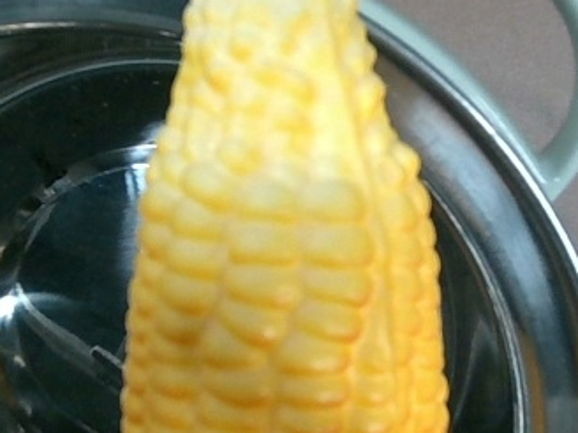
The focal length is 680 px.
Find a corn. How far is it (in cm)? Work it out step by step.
Location: (288, 277)
Edges: (136, 249), (436, 249)
Span in pixels = 436 - 136 = 300 px
Physical span ~ 4.7 cm
Distance from the camera = focal length * physical span / span in pixels = 680 * 4.7 / 300 = 10.7 cm
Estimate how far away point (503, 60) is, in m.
0.265
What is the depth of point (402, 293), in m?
0.106
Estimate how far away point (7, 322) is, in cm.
24.1
